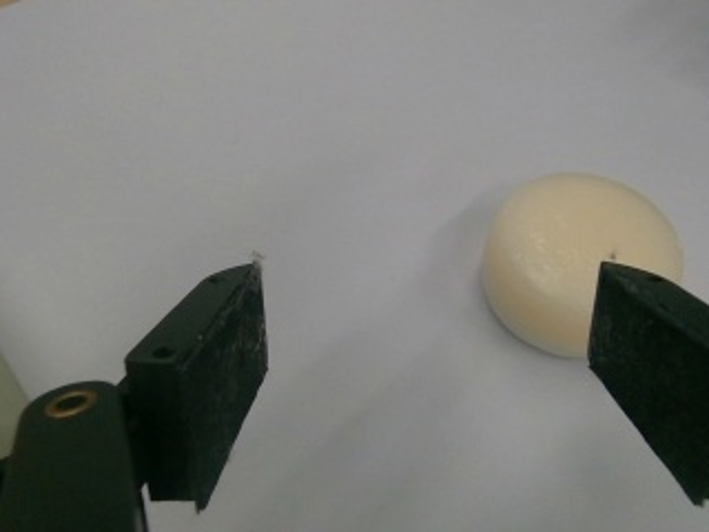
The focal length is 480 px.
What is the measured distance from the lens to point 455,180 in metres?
0.220

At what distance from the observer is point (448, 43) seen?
0.277 metres

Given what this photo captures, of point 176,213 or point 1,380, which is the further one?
point 176,213

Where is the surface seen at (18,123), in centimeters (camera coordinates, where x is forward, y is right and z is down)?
(25.1, -17.0, -7.2)

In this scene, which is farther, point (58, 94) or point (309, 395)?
point (58, 94)

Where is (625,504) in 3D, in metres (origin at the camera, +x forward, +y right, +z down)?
(0.146, 0.085, 0.075)

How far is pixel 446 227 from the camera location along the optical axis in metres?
0.206

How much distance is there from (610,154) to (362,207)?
0.125 m

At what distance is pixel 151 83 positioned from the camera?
0.870 feet

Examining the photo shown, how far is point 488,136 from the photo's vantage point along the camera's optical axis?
0.236 meters

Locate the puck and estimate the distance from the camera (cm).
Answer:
(577, 253), 15.4 cm

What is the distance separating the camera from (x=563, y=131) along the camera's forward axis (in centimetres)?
23.6

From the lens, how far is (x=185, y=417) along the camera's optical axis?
6.8 cm

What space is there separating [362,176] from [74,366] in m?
0.139

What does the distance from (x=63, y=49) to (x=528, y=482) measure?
1.064 feet

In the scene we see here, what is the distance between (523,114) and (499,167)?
4.2cm

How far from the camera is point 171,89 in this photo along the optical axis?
10.30 inches
